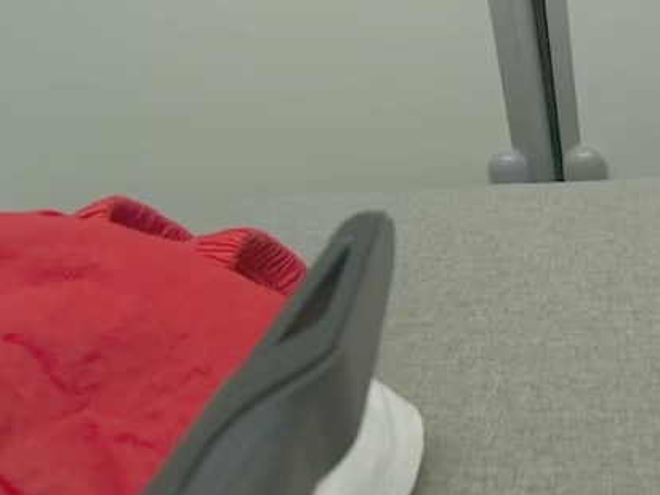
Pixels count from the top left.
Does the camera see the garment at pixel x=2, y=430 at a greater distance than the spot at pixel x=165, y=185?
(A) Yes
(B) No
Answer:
B
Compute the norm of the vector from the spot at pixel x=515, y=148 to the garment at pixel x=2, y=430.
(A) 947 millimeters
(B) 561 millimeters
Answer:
B
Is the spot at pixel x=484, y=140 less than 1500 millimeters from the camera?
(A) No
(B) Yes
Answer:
B
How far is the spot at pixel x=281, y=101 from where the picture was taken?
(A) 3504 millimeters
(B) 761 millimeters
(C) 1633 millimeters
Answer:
B
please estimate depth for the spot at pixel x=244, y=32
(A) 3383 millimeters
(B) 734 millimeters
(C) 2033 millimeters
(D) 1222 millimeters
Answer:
B
